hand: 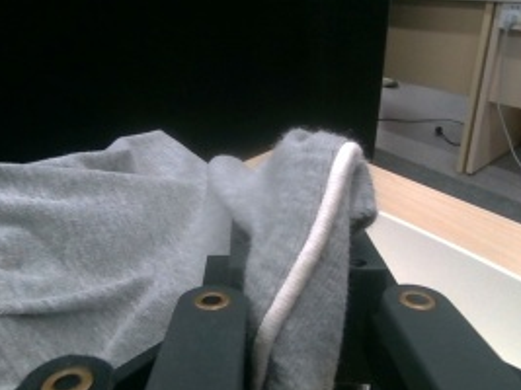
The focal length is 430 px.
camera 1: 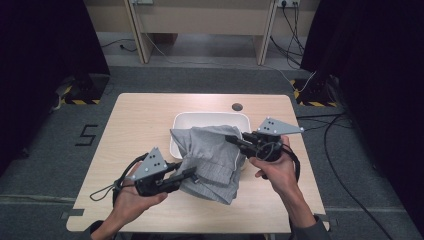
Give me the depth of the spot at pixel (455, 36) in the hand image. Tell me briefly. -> It's 173.7 cm away.
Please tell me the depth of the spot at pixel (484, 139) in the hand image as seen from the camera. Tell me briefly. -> Roughly 184.2 cm.
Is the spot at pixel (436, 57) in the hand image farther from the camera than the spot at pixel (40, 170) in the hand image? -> yes
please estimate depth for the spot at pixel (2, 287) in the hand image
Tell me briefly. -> 12.5 cm from the camera.
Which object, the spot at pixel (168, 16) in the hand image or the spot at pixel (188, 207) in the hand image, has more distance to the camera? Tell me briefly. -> It's the spot at pixel (168, 16) in the hand image.
